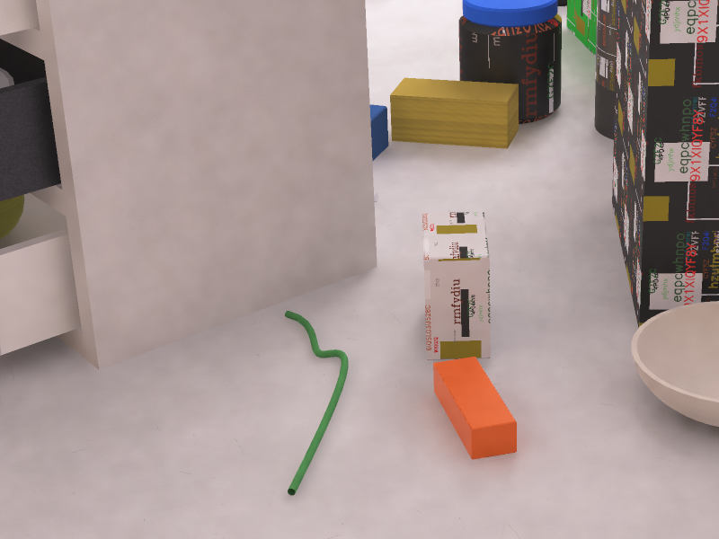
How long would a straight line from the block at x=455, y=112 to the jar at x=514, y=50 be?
7.0 centimeters.

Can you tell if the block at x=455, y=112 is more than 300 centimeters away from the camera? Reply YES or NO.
NO.

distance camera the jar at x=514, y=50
122.8 centimeters.

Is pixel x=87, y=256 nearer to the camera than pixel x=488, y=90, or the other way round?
Pixel x=87, y=256.

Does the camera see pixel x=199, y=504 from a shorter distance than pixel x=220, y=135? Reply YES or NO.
YES.

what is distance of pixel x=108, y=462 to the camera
83.5 centimeters.

